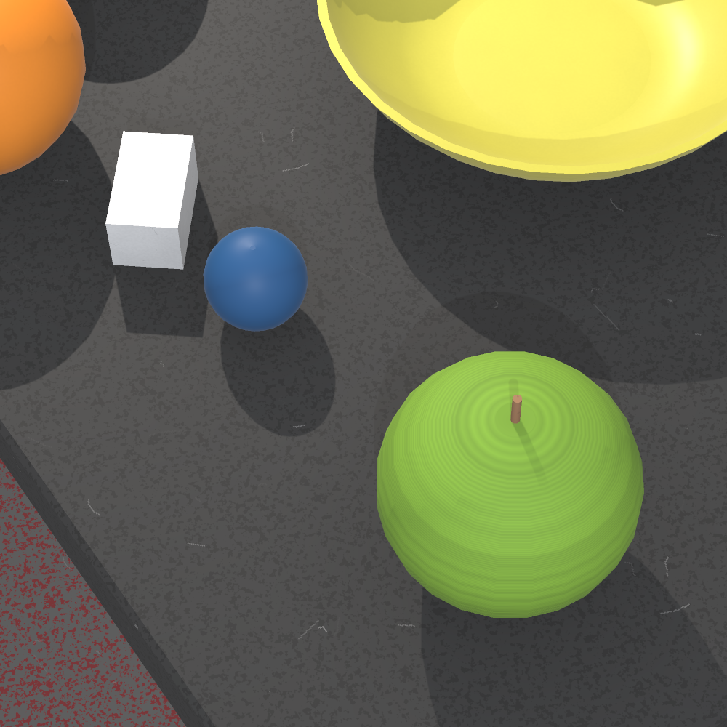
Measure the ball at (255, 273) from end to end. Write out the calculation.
Actual size ≈ 3.1 cm
Opposite edges: (255, 227), (255, 331)
Size in pixels = 331 − 227 = 104 px
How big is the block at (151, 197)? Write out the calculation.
Actual size ≈ 4.2 cm
Opposite edges: (141, 266), (162, 134)
Size in pixels = √((162 − 141)² + (266 − 134)²) = 134 px
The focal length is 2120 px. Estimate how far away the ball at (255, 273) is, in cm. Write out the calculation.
Depth = focal length × actual size ÷ size in pixels = 2120 × 3.1 ÷ 104 = 63.2 cm
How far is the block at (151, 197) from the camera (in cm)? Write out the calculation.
Depth = focal length × actual size ÷ size in pixels = 2120 × 4.2 ÷ 134 = 66.4 cm
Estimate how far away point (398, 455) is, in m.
0.56
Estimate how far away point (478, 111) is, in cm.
69.3
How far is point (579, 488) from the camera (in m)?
0.55
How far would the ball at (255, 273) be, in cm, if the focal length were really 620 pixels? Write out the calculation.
Depth = focal length × actual size ÷ size in pixels = 620 × 3.1 ÷ 104 = 18.5 cm
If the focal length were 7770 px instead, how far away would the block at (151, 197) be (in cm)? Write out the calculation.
Depth = focal length × actual size ÷ size in pixels = 7770 × 4.2 ÷ 134 = 243.5 cm
